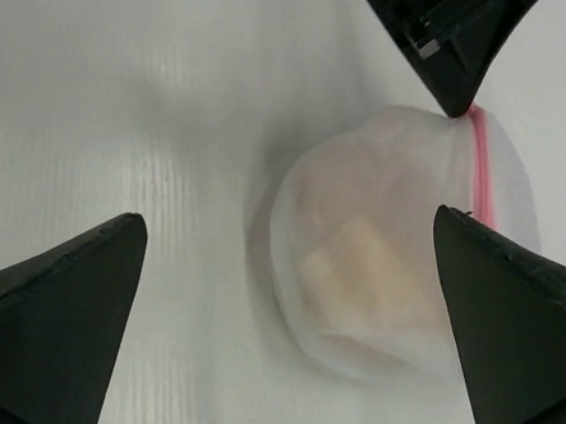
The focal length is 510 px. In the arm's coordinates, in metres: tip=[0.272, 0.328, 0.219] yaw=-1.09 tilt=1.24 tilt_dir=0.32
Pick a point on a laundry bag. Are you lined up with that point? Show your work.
Laundry bag: pixel (394, 236)
Where the gripper would land, going straight down: (174, 280)
Error right in the picture ≈ 0.105 m
Error up in the picture ≈ 0.019 m
Picture right, in the arm's axes = (cos(yaw), sin(yaw)) = (cos(-1.09), sin(-1.09)) = (0.462, -0.887)
Picture up, in the arm's axes = (-sin(yaw), cos(yaw)) = (0.887, 0.462)
Move = error right × picture right + error up × picture up = 0.105 × (0.462, -0.887) + 0.019 × (0.887, 0.462) = (0.065, -0.084) m
Target = tip + move = (0.272, 0.328) + (0.065, -0.084) = (0.337, 0.244) m
Distance to move = √(0.065² + (-0.084)²) = 0.106 m
Lined up (within 0.02 m)? 0.106 ≥ 0.02, so no
